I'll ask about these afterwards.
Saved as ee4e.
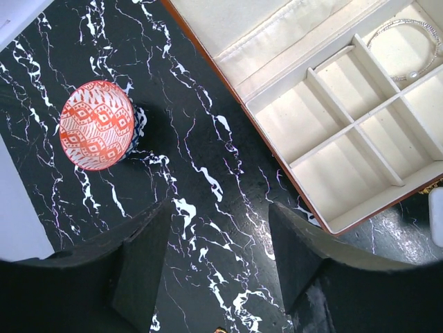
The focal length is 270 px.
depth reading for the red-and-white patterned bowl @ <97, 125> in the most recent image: 0.397 m
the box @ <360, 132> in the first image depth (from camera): 0.282 m
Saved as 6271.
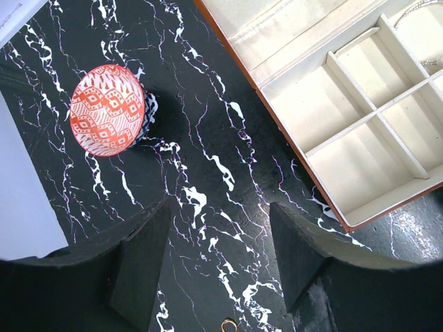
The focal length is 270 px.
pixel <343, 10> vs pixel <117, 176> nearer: pixel <343, 10>
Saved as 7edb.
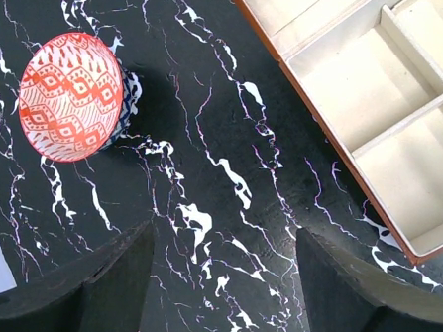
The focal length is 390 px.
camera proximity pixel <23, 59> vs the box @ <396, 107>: the box @ <396, 107>
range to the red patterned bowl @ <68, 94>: 0.396 m
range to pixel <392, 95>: 0.307 m
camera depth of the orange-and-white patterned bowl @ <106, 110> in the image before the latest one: 0.389 m
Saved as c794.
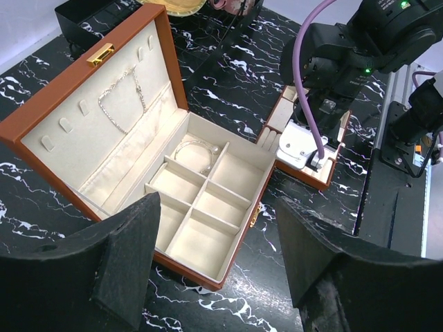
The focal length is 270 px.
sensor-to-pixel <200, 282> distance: 0.360 m
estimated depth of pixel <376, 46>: 0.300 m
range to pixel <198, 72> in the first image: 0.374 m
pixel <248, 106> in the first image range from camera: 0.294 m
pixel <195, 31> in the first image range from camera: 0.220 m
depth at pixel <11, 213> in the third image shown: 0.447 m
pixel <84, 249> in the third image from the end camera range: 0.074 m
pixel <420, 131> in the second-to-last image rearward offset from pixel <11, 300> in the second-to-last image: 0.229 m
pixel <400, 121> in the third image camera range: 0.305 m
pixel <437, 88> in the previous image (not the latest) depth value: 0.283 m
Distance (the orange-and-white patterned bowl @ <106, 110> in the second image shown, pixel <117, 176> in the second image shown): 0.100 m
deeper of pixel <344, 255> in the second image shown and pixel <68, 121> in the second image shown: pixel <68, 121> in the second image shown
